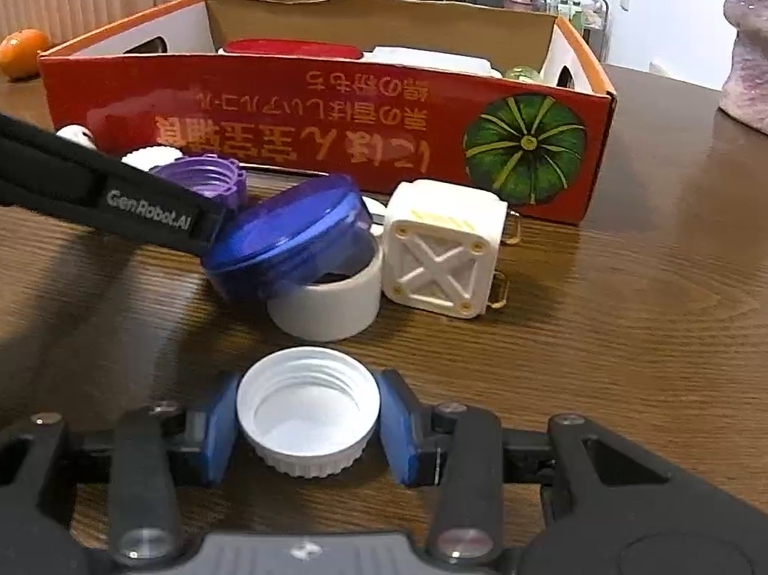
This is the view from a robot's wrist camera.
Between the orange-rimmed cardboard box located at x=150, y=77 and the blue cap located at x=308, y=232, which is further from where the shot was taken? The orange-rimmed cardboard box
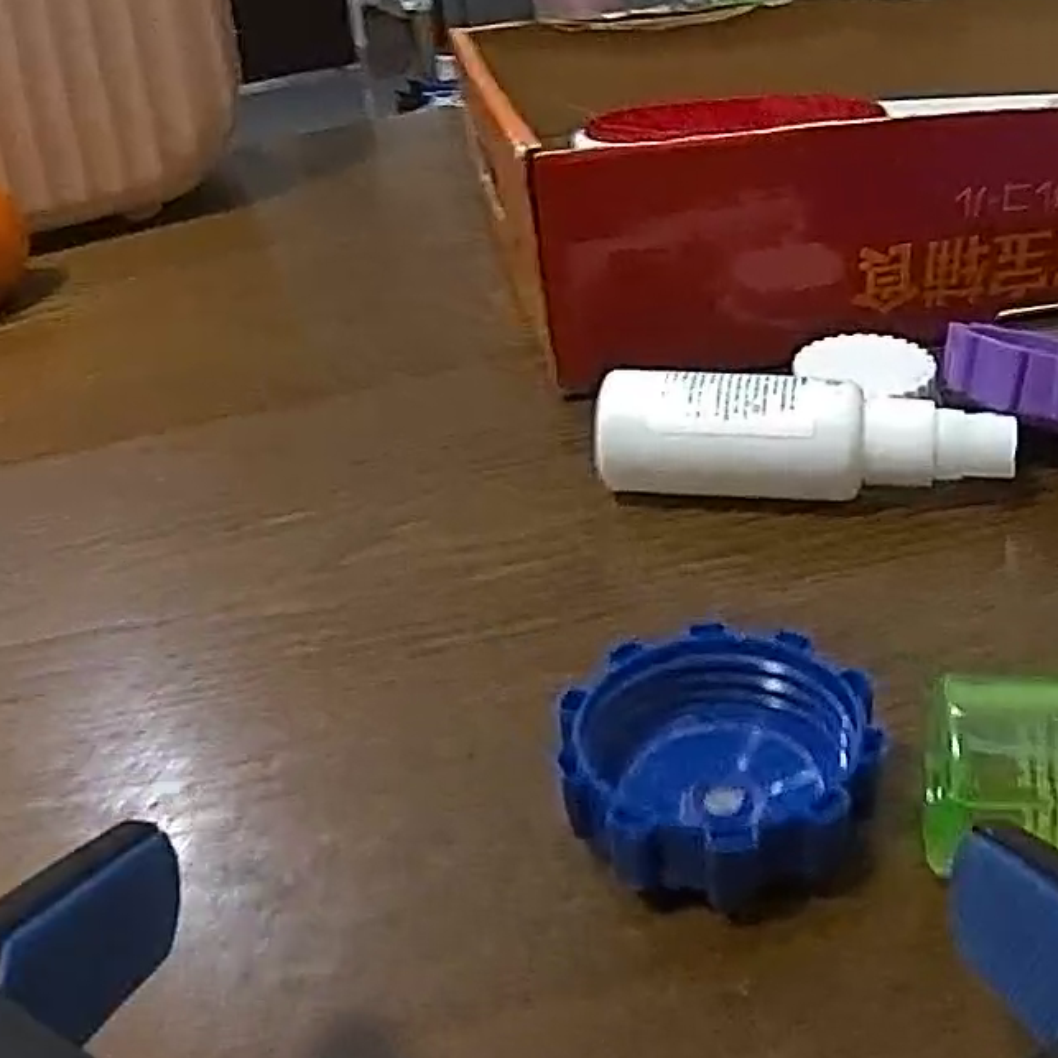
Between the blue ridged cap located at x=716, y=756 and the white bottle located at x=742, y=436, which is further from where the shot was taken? The white bottle
